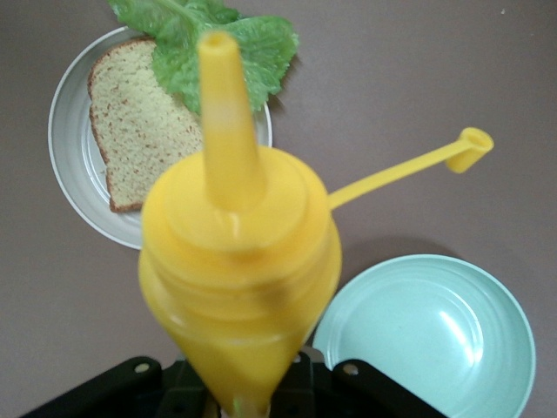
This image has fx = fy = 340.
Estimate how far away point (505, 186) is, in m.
0.31
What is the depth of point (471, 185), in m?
0.31
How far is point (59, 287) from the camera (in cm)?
33.2
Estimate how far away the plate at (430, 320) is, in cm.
30.1
